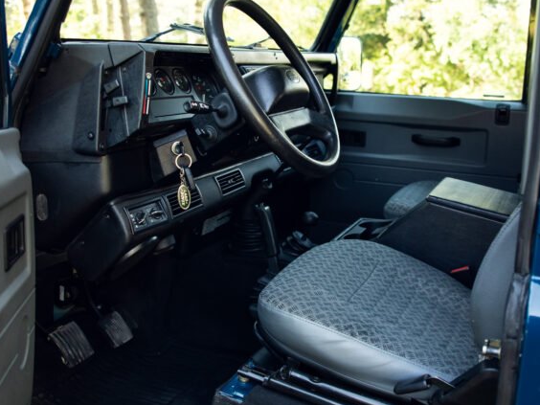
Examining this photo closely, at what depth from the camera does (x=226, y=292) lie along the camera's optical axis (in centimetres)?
268

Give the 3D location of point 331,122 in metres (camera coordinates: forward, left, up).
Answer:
(2.20, -0.22, 0.29)

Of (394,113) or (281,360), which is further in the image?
(394,113)

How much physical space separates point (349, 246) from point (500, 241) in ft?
2.55

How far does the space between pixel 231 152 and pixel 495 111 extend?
5.14 feet

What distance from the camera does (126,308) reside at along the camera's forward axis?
2.46 metres

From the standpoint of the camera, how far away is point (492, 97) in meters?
3.29

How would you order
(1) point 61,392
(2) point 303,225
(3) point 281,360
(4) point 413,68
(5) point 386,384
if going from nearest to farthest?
(5) point 386,384, (3) point 281,360, (1) point 61,392, (2) point 303,225, (4) point 413,68

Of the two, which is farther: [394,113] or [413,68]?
[413,68]

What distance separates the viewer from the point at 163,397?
223 centimetres

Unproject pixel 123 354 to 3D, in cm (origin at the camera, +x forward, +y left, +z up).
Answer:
(248, 57, -59)

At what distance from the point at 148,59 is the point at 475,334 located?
1168mm

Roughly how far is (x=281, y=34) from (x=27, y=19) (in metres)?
0.81

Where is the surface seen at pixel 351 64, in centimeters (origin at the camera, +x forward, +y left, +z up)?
(354, -47, 79)

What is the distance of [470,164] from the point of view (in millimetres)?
3180

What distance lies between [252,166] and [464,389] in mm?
1427

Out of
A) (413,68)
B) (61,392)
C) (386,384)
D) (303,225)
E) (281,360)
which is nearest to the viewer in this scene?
(386,384)

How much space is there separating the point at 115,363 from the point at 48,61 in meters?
1.20

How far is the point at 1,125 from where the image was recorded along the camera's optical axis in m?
1.41

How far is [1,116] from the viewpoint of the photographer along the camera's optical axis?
1.41m

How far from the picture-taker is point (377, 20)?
18.2ft

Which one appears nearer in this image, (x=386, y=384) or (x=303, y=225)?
(x=386, y=384)

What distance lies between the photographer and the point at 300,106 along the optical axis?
85.8 inches
